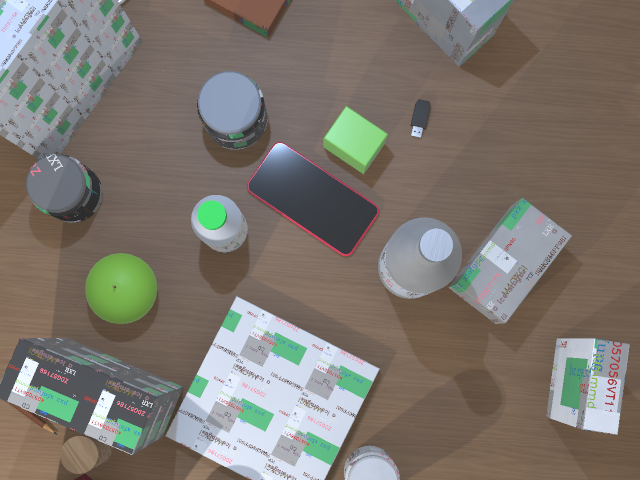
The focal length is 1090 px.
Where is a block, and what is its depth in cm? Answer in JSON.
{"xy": [355, 140], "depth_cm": 124.1}
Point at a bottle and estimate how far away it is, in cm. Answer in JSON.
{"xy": [420, 258], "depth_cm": 102.7}
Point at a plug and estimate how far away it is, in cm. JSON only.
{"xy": [420, 117], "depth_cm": 129.9}
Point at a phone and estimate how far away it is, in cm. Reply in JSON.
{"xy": [312, 199], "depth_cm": 129.0}
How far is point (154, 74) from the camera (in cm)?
131.3
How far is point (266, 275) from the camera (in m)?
1.291
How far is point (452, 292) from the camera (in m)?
1.288
